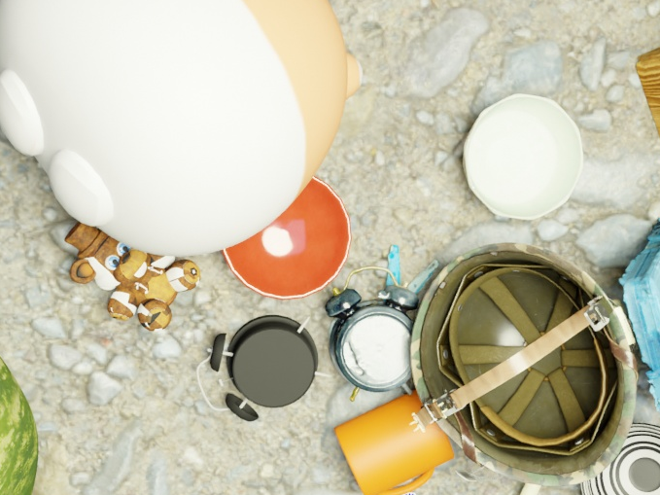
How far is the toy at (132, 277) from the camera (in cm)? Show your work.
Edge pixels: (64, 238), (197, 284)
Physical size ≈ 12.8 cm
Size in the image = sqrt((197 - 64)^2 + (284 - 238)^2) = 141 px
Focal length ≈ 890 px
Distance from the camera = focal length * physical size / size in the image = 890 * 12.8 / 141 = 80.8 cm
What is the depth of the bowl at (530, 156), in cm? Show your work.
Edge pixels: (522, 93), (522, 220)
Physical size ≈ 12.2 cm
Size in the image = 220 - 93 = 127 px
Distance from the camera = focal length * physical size / size in the image = 890 * 12.2 / 127 = 85.5 cm
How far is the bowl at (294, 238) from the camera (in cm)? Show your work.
Edge pixels: (240, 281), (341, 200)
Physical size ≈ 12.3 cm
Size in the image = sqrt((341 - 240)^2 + (281 - 200)^2) = 129 px
Distance from the camera = focal length * physical size / size in the image = 890 * 12.3 / 129 = 84.9 cm
